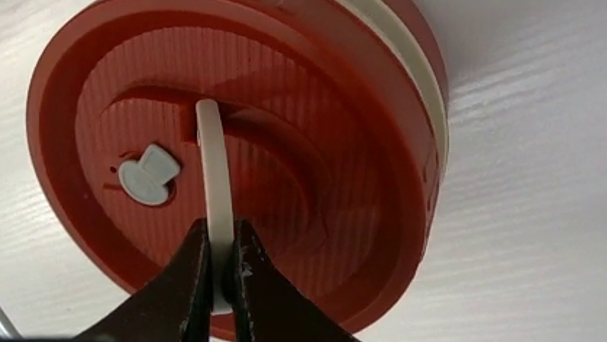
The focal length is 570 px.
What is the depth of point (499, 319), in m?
0.230
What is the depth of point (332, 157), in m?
0.131
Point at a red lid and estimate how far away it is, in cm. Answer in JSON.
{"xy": [333, 139], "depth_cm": 12.8}
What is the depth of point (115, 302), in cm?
31.6
